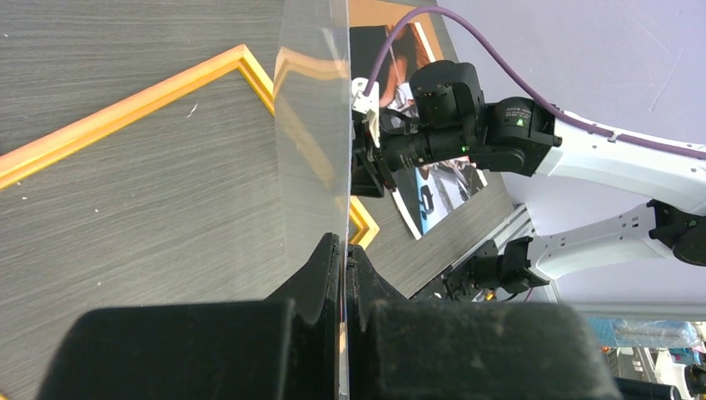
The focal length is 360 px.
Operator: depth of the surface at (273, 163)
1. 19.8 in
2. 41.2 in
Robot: 1
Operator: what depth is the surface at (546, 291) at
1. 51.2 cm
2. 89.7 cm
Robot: 2
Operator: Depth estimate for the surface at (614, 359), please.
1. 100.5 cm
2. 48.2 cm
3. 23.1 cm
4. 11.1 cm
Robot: 1
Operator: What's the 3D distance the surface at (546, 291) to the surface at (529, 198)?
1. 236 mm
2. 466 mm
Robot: 1
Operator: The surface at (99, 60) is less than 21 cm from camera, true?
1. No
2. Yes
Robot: 1
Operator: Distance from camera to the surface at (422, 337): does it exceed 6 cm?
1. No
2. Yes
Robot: 1
